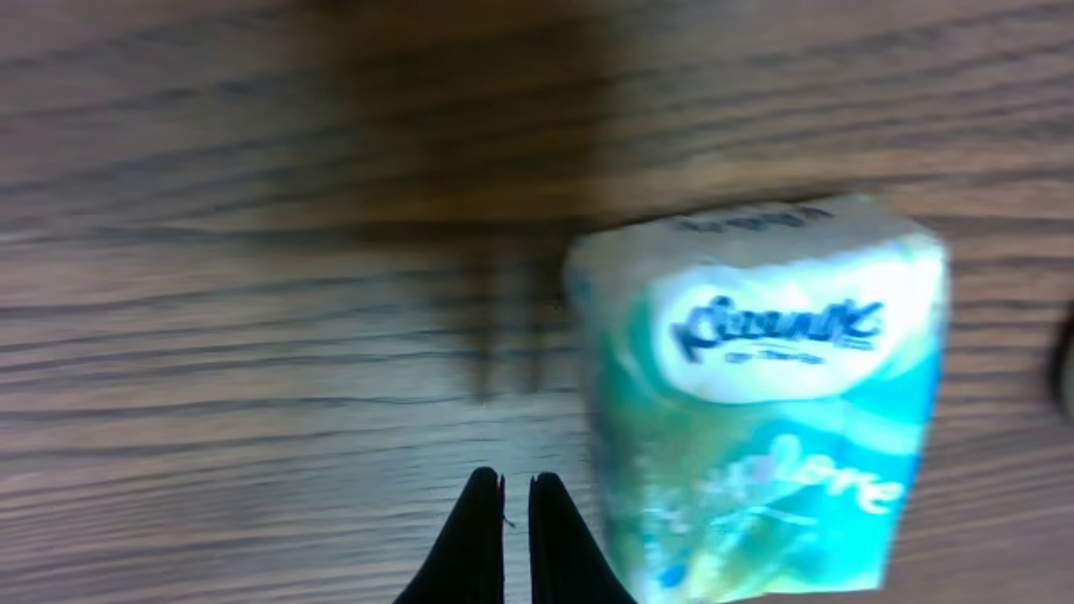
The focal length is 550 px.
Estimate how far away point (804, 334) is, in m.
0.078
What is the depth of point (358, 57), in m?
0.078
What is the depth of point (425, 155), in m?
0.086
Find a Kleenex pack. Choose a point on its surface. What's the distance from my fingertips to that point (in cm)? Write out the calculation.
Where the fingertips would meet: at (530, 498), depth ≈ 9.5 cm
Kleenex pack: at (762, 309), depth ≈ 7.6 cm
Forward = object depth − fingertip depth = 7.6 − 9.5 = -1.9 cm
Right of the fingertips ≈ 3.3 cm
Down from the fingertips ≈ -3.3 cm
Straight-line distance = √(forward² + right² + down²) = √((-1.9)² + 3.3² + (-3.3)²) = 5.0 cm
